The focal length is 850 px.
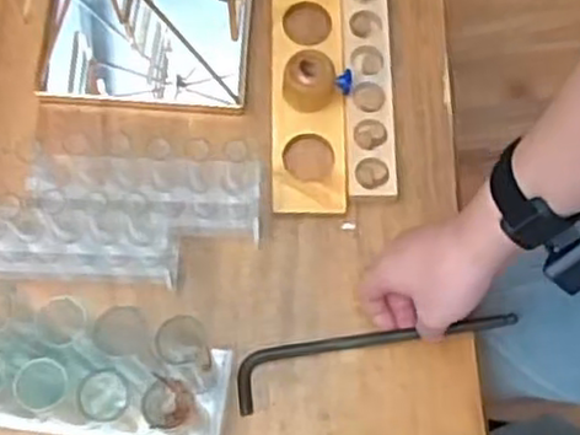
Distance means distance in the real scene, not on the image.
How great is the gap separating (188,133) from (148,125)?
0.036 m

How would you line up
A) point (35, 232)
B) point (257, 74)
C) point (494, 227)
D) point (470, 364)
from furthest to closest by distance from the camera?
point (257, 74) > point (470, 364) > point (35, 232) > point (494, 227)

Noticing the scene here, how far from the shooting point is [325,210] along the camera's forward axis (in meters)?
0.734

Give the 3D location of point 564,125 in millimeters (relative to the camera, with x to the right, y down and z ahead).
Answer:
(159, -53, 483)

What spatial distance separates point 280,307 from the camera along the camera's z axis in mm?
720

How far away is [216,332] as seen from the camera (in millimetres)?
701

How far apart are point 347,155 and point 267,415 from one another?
0.231 metres

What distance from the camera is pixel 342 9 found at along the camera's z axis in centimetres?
78.5

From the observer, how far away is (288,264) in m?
0.732

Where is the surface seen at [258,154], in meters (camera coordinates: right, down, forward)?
(-0.027, -0.055, 0.740)

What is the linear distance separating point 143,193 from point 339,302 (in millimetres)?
195

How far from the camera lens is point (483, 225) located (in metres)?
0.552

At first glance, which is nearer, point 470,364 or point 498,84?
point 470,364

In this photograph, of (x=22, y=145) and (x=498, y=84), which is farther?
(x=498, y=84)

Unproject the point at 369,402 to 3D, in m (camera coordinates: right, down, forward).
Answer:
(0.065, 0.151, 0.690)

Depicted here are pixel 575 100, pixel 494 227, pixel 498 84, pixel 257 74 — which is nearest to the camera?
pixel 575 100

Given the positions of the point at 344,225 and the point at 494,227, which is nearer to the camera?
the point at 494,227

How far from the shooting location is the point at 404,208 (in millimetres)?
750

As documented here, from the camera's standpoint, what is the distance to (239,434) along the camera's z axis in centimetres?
68.2

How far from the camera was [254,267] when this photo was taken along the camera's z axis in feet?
2.395

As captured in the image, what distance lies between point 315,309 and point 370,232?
0.082 meters

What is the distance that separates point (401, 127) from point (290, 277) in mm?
172

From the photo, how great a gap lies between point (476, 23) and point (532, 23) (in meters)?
0.119
